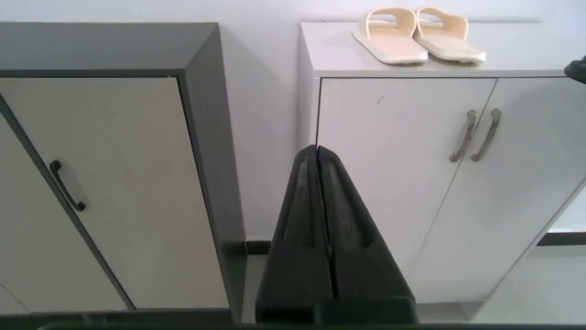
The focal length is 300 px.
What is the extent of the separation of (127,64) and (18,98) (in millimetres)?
144

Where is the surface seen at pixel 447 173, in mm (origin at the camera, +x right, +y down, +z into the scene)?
(260, 8, 496)

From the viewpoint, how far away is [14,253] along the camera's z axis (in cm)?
56.7

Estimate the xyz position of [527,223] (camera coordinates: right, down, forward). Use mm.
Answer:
(468, 108, 585)

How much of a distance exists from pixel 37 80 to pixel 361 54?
419 mm

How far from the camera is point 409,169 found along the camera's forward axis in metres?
0.488

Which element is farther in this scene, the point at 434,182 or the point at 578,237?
the point at 578,237

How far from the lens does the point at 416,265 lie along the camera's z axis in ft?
2.192

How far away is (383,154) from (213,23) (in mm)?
401

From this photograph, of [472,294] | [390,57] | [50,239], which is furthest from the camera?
[472,294]

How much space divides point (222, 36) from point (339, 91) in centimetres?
32.4

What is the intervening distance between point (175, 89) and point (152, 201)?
210mm

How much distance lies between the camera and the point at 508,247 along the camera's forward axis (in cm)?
63.7

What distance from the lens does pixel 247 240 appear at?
0.989m

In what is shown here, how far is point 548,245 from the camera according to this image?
986 mm

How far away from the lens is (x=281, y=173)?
0.824 meters

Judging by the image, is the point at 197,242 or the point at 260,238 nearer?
the point at 197,242

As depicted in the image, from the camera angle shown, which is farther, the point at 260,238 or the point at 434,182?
the point at 260,238

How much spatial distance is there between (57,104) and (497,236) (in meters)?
0.796

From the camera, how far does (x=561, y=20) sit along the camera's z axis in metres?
0.587

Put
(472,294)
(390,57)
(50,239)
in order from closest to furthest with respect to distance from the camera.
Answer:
(390,57)
(50,239)
(472,294)

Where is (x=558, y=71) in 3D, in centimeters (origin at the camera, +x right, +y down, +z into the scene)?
(35.7, -12.9, 39.6)

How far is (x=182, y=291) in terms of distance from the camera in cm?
69.5
